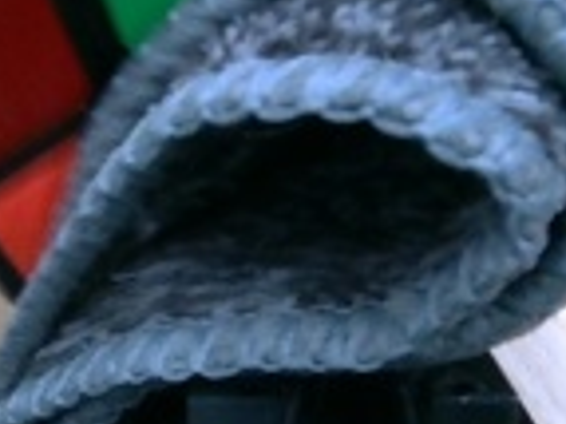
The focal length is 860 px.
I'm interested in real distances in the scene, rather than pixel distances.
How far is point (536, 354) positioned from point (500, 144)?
0.132 meters

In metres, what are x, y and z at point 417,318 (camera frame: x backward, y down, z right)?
(-0.073, 0.009, 0.011)

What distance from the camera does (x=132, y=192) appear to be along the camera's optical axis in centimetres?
7.9

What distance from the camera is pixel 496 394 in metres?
0.075

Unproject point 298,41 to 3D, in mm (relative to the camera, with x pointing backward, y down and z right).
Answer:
(-72, -14, 1)

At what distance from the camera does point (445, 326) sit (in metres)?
0.074

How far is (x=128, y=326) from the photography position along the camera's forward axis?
0.079m

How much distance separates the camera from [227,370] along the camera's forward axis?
7.5cm

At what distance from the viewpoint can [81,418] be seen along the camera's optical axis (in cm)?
8.1

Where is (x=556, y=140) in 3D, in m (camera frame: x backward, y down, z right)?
(-0.067, -0.005, 0.021)

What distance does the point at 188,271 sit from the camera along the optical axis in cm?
8.1

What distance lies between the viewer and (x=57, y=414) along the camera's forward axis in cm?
8.0

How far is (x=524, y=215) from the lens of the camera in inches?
2.60
